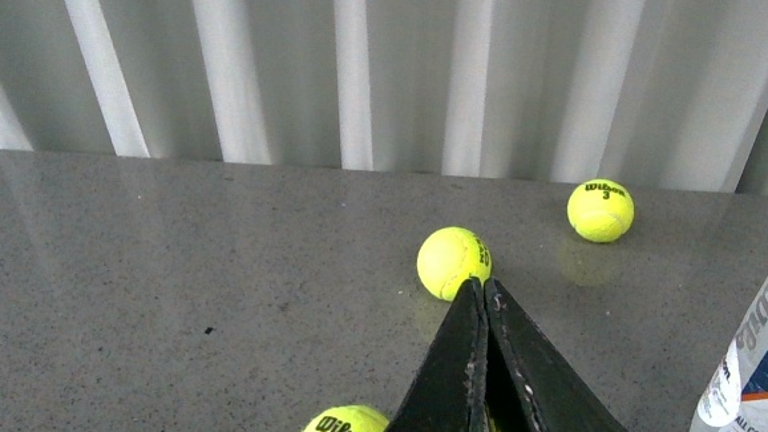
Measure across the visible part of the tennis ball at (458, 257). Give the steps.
Real span ≈ 6.6 cm
Edges: (419, 279), (484, 243)
Span in the image = √((484 − 419)² + (279 − 243)²) = 74 px
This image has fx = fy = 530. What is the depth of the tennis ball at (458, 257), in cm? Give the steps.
Depth = focal length × real span ÷ span in the image = 530 × 6.6 ÷ 74 = 47.3 cm
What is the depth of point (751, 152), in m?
0.692
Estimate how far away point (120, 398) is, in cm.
38.0
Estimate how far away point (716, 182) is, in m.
0.688
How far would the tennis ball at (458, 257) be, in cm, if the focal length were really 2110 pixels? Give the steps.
Depth = focal length × real span ÷ span in the image = 2110 × 6.6 ÷ 74 = 188.2 cm
